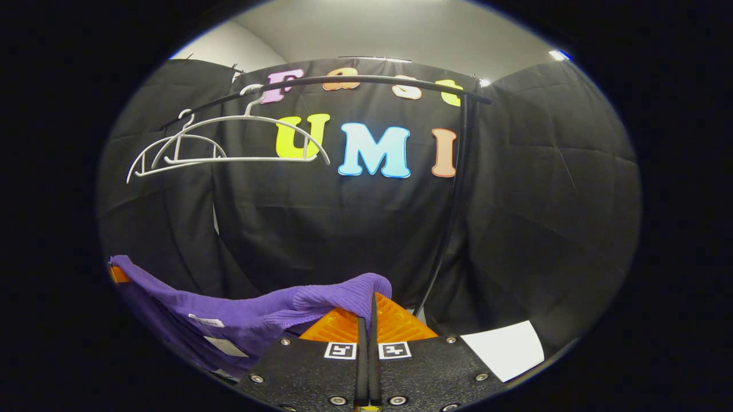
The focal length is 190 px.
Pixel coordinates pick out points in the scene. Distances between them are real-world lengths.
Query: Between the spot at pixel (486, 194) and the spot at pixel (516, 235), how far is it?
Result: 293 mm.
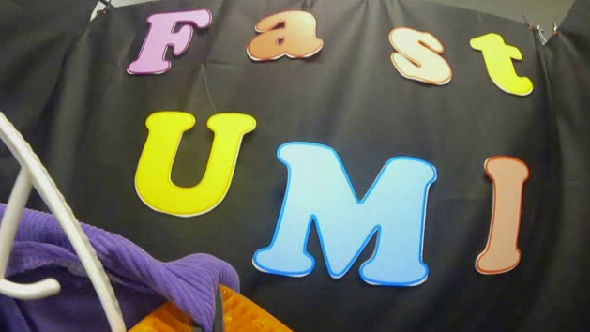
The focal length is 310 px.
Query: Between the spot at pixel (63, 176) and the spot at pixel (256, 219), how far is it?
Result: 628 mm.
